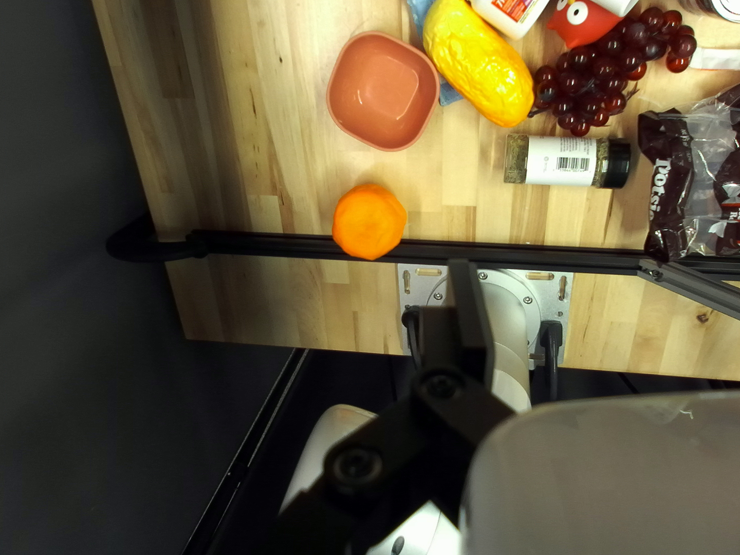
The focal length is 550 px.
Measured from the camera, the point at (385, 230) is 52.5 cm away.
The distance separating the point at (693, 157) and the point at (399, 141) is roughly 25.4 cm.
The range from the camera to the point at (600, 530) is 6.0 cm.
The estimated depth of the point at (399, 141) from the camera is 51.4 cm.
In camera coordinates, the point at (188, 319) has a depth of 70.9 cm.
The z-distance from the camera to the point at (661, 56) is 42.3 cm.
